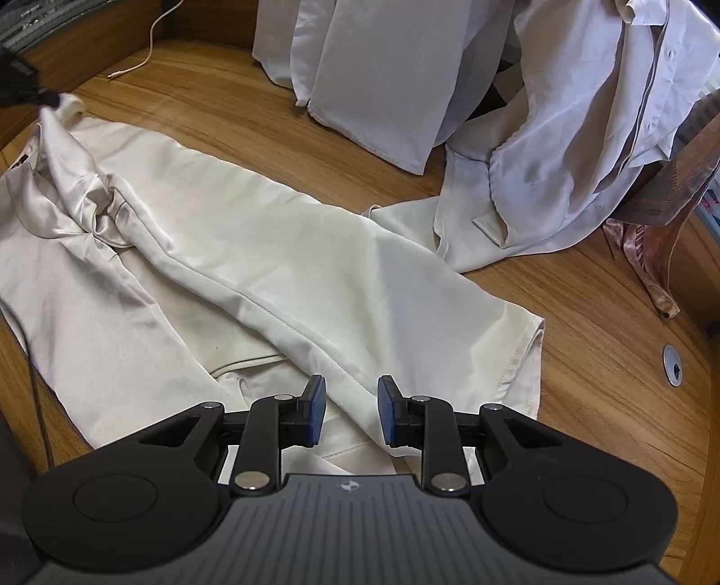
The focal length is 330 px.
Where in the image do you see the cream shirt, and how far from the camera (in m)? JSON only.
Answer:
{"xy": [252, 252], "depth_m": 0.248}

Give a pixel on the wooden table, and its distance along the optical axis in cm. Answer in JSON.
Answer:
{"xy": [599, 342], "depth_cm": 28.1}

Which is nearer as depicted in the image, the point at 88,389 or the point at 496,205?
the point at 88,389

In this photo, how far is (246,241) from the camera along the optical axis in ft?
0.82

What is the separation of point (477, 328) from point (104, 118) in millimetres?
516

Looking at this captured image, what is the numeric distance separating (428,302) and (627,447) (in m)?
0.26

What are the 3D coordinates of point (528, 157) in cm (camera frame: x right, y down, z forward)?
(18.8, -15.8, 30.3)

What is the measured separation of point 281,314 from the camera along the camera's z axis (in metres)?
0.23

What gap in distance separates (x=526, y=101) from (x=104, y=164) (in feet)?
1.43

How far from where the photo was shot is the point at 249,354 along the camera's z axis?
0.695 feet

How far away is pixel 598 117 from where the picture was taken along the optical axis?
24.1cm

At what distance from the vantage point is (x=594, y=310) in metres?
0.30

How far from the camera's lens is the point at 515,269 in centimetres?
29.7

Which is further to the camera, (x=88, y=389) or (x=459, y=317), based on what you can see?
(x=459, y=317)

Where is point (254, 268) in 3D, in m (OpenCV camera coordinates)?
(-0.074, -0.027, 0.243)

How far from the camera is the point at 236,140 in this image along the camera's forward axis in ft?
1.02

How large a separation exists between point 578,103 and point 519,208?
13.3 cm

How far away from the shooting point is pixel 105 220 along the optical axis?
234mm
